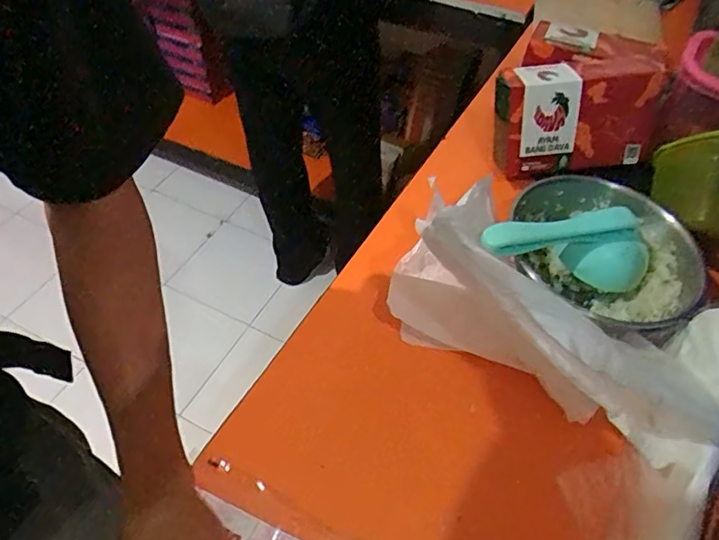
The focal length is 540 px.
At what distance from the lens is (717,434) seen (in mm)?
349

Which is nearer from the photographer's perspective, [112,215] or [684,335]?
[112,215]

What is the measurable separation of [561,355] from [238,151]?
4.747 feet

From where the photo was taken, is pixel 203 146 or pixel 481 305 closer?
pixel 481 305

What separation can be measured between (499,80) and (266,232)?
1.32 m

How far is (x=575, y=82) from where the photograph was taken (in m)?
0.59

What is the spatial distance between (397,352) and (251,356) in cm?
112.6

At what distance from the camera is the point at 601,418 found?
1.514ft

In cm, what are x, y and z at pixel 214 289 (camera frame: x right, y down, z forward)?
(-49.9, 6.8, 185.6)

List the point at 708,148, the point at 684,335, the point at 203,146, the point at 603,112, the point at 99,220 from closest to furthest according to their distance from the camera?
the point at 99,220 → the point at 684,335 → the point at 708,148 → the point at 603,112 → the point at 203,146

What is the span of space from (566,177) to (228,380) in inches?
50.46

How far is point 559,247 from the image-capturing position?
0.52m

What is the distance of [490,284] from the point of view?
1.210 feet

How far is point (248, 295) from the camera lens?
181.9 centimetres

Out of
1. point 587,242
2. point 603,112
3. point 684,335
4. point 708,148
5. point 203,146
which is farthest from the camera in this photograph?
point 203,146

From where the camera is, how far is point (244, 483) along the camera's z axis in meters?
0.44

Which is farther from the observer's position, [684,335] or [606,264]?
[606,264]

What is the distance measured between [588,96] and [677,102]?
134mm

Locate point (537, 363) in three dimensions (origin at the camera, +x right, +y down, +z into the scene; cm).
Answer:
(16.3, 8.6, 49.4)

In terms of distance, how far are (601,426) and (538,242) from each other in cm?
17.2

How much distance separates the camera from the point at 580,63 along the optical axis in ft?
2.18

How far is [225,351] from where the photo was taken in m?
1.63

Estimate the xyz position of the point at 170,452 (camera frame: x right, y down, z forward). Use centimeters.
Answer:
(-14.2, 13.7, 40.3)
